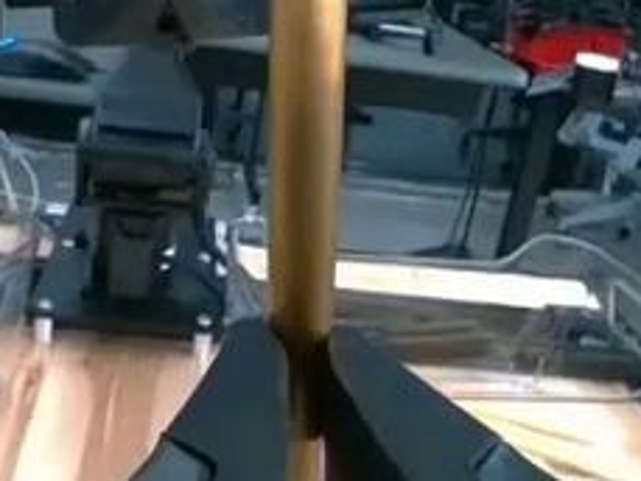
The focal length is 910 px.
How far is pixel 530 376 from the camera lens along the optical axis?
26.06 inches

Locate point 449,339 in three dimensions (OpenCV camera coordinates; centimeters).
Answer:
(9.4, 7.3, 68.8)

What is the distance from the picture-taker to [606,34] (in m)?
2.621

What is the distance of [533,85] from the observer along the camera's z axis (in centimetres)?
250.4

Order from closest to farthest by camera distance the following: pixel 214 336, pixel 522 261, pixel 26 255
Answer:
pixel 26 255
pixel 214 336
pixel 522 261

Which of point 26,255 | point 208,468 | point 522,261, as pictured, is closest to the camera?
point 208,468

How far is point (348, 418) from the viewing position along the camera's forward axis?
8.5 cm

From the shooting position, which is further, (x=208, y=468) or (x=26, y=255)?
(x=26, y=255)

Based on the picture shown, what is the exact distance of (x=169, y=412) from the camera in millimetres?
548

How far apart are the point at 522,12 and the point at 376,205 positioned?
3.289 ft

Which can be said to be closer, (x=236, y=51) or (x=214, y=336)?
(x=214, y=336)

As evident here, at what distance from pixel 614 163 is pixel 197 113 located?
312.3cm

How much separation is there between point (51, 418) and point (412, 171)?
317.1 centimetres

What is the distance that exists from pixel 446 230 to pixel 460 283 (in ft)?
8.532

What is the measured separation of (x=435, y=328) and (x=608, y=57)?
1.938 metres

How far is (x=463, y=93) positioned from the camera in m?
1.048

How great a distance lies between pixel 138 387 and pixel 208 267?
4.95 inches

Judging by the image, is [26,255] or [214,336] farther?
[214,336]

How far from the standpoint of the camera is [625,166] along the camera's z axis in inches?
136.88

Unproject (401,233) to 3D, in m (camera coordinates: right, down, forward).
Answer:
(0.279, -0.028, 3.244)

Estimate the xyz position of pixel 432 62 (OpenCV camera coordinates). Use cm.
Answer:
(12.7, -20.6, 105.5)

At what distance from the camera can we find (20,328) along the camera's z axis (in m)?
0.581

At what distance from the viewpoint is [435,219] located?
3.446m
